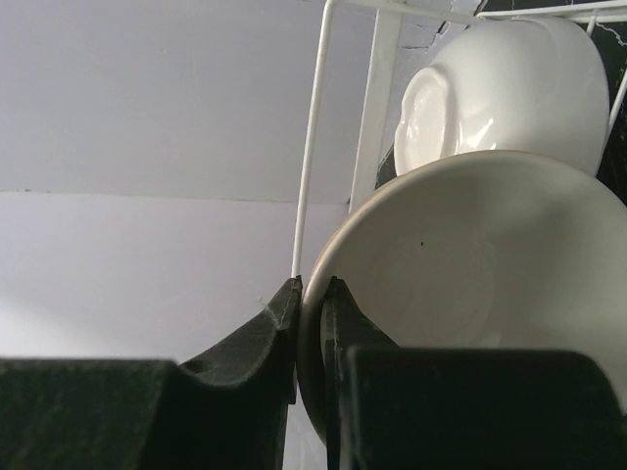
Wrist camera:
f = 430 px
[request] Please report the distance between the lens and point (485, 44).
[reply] Maybe 17 cm.
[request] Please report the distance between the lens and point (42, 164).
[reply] Maybe 62 cm.
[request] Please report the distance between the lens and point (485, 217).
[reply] Maybe 15 cm.
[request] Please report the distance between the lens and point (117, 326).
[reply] Maybe 65 cm.
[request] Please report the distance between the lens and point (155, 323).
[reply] Maybe 65 cm.
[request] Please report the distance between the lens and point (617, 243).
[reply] Maybe 13 cm.
